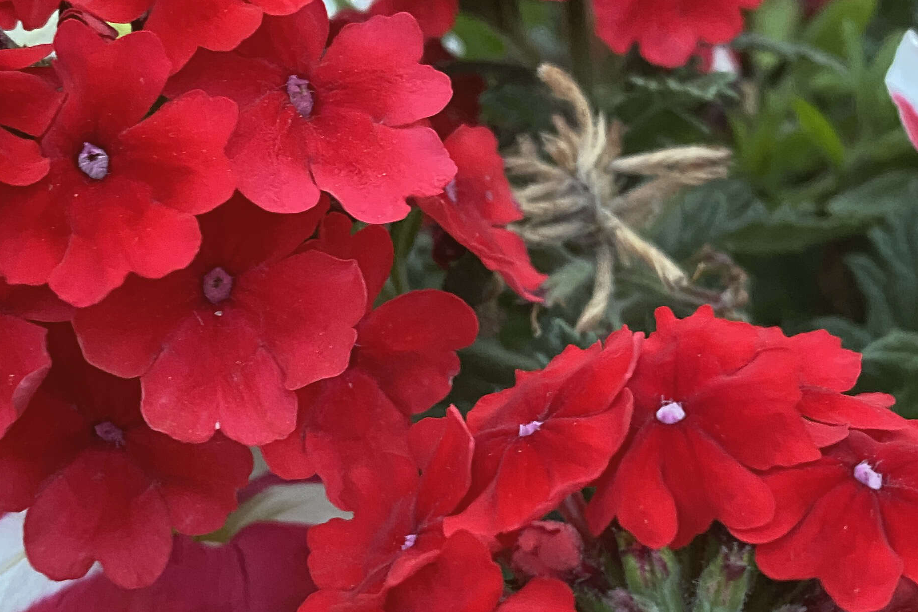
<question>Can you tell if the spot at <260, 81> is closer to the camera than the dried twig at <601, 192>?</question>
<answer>Yes</answer>
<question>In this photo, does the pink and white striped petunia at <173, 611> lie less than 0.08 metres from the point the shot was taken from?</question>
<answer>No</answer>
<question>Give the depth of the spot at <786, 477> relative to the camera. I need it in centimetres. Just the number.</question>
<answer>17.0</answer>
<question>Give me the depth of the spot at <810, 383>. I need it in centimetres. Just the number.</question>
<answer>17.6</answer>
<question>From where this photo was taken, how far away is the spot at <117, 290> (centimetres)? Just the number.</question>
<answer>17.6</answer>
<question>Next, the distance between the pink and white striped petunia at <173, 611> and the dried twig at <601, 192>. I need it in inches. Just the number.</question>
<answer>2.5</answer>
